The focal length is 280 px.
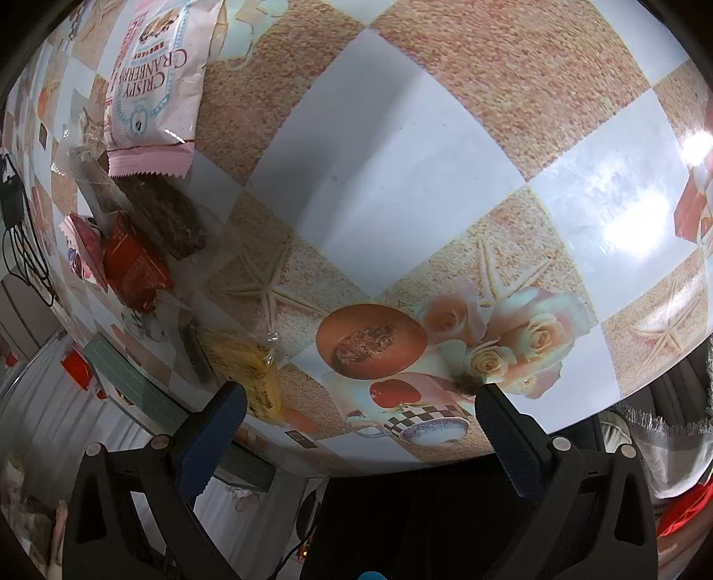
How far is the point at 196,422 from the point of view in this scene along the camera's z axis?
72mm

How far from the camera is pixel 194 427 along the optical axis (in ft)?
0.228
